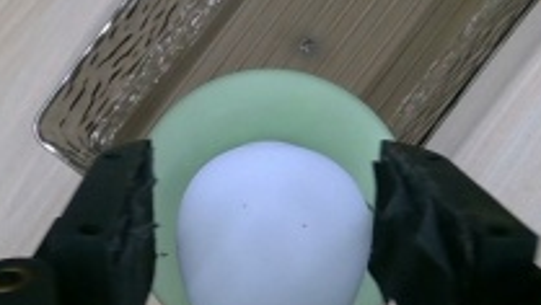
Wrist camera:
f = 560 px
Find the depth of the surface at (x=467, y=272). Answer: roughly 7.7 centimetres
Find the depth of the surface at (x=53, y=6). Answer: roughly 34.3 centimetres
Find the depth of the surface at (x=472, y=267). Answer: roughly 7.6 centimetres
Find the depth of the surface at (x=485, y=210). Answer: roughly 8.2 centimetres
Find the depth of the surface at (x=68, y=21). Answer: roughly 34.3 centimetres
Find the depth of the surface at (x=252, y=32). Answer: roughly 34.3 centimetres
